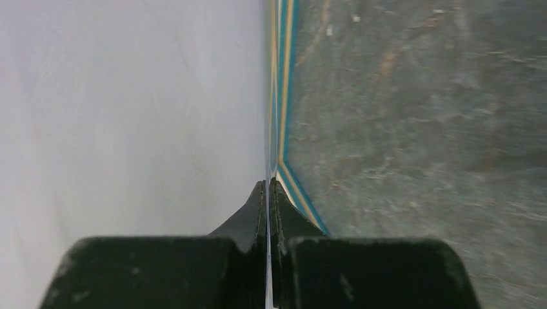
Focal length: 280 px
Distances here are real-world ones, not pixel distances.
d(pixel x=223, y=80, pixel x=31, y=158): 338 mm
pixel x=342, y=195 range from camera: 298 mm
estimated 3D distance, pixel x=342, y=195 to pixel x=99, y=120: 414 mm
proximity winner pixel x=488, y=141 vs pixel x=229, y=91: pixel x=488, y=141
